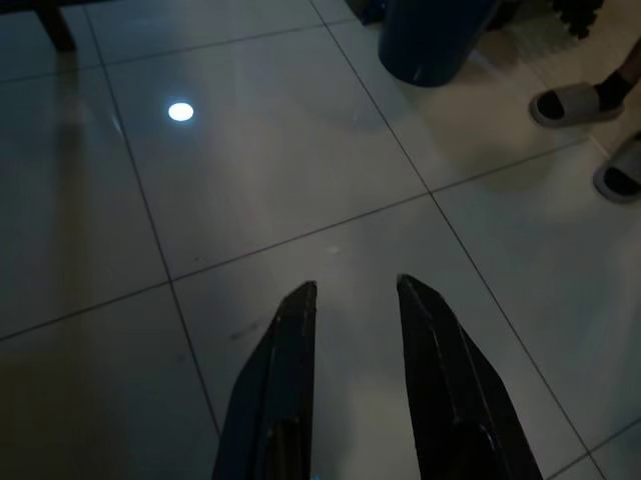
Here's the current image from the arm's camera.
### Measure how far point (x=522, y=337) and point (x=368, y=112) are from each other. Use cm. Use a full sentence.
The estimated distance from point (x=368, y=112) to point (x=522, y=337) is 61.9 centimeters.

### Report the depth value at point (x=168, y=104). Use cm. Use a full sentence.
Along the camera's viewing axis, point (x=168, y=104) is 95.1 centimeters out.

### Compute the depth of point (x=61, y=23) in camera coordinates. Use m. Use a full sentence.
In camera coordinates, point (x=61, y=23) has a depth of 0.937 meters.

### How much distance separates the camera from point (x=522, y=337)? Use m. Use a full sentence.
In this image, the depth of point (x=522, y=337) is roughly 0.818 meters.

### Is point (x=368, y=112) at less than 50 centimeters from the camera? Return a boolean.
false

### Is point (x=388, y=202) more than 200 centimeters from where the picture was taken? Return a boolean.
false

